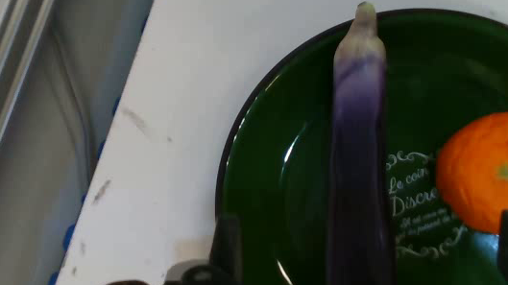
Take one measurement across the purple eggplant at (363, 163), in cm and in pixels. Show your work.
True size ~ 3.0 cm
Opposite edges: (329, 165), (384, 163)
Size in the image = sqrt((384 - 329)**2 + (165 - 163)**2) = 55 px
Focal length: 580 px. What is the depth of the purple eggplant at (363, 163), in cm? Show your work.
Distance from the camera = focal length * true size / size in the image = 580 * 3.0 / 55 = 31.6 cm
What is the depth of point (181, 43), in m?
0.41
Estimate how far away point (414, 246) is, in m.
0.34
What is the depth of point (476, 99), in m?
0.35
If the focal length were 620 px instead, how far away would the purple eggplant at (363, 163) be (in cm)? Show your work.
Distance from the camera = focal length * true size / size in the image = 620 * 3.0 / 55 = 33.8 cm
